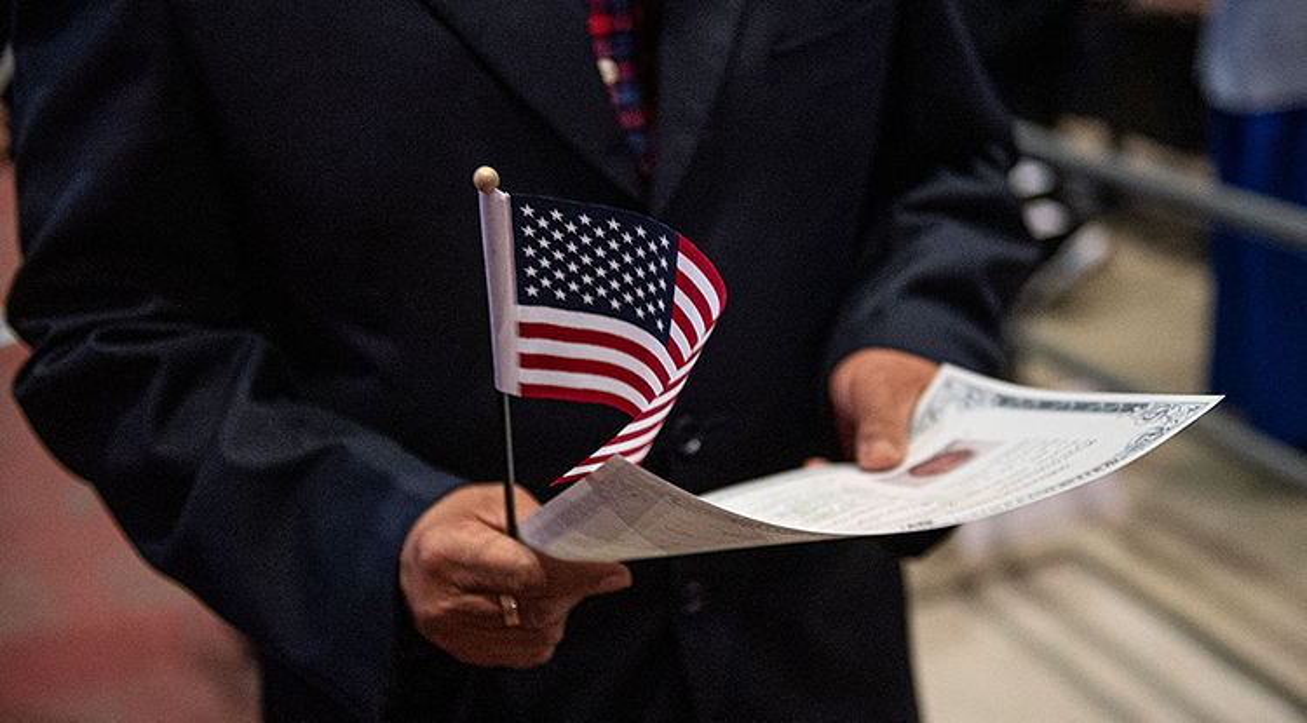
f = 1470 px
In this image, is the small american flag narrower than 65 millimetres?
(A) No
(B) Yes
(A) No
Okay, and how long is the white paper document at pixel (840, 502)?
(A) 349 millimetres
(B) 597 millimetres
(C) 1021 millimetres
(A) 349 millimetres
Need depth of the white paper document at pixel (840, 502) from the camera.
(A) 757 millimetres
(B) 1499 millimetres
(A) 757 millimetres
